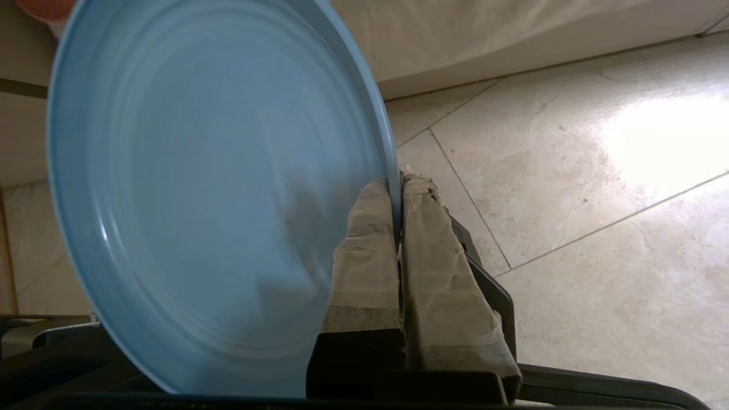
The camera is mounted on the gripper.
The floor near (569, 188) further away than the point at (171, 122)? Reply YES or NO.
YES
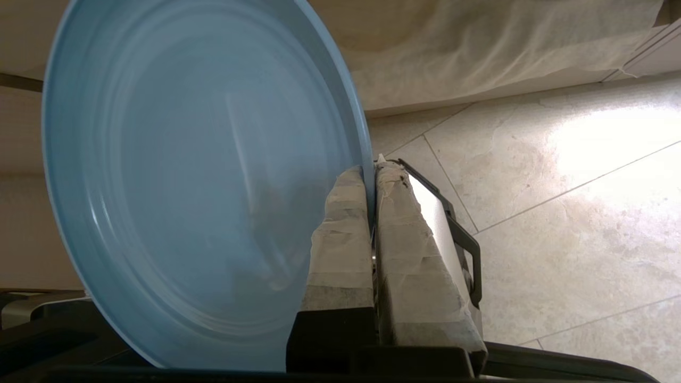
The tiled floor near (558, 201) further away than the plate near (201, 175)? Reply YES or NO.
YES
